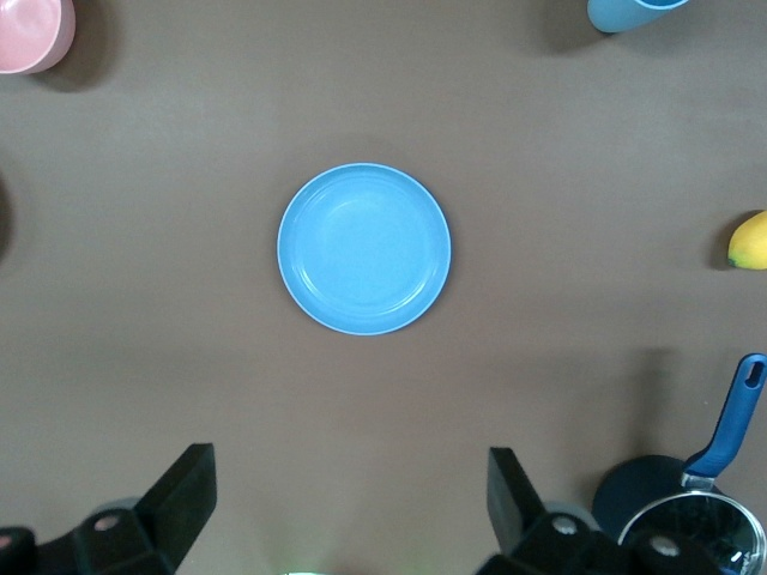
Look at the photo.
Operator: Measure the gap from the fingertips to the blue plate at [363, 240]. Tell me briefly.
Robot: The gap between the jaw tips and the blue plate at [363, 240] is about 15.8 inches.
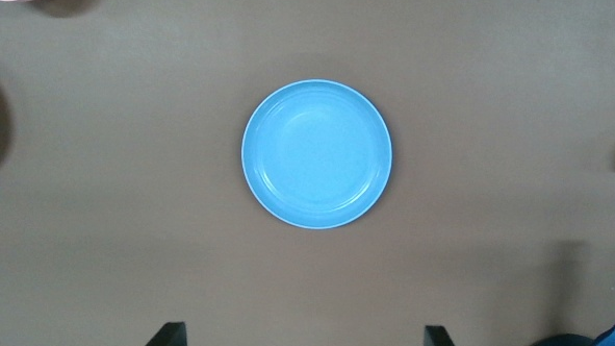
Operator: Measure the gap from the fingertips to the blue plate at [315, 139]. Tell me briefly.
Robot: The gap between the jaw tips and the blue plate at [315, 139] is about 15.8 inches.
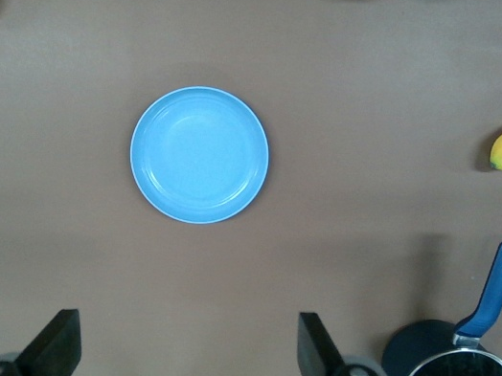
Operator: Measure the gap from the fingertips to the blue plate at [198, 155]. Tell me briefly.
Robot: The gap between the jaw tips and the blue plate at [198, 155] is about 15.8 inches.
